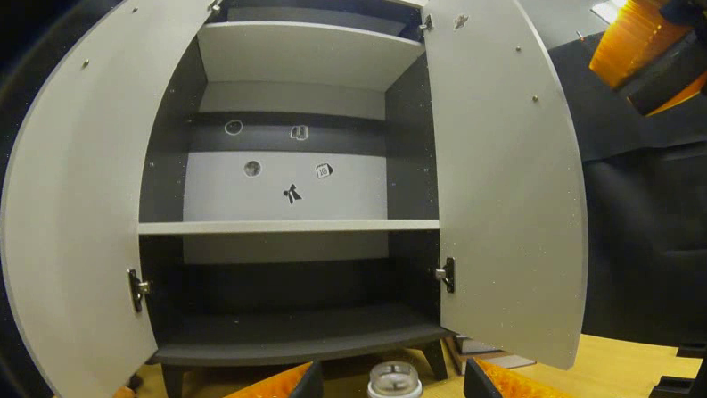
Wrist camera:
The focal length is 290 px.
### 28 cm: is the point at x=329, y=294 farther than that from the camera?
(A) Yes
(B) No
A

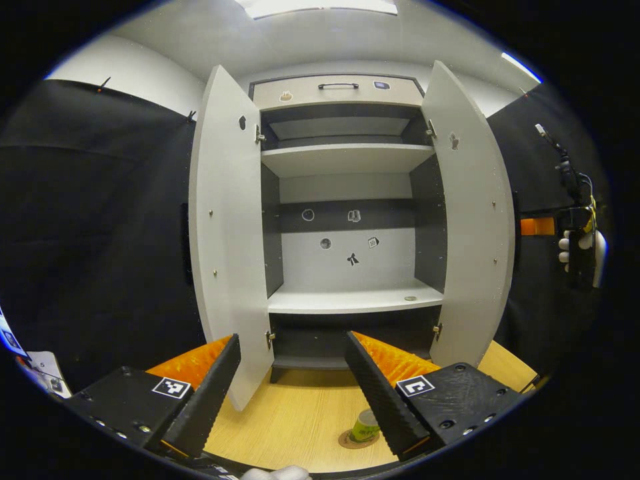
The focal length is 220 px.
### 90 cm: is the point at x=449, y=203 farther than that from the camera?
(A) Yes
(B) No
B

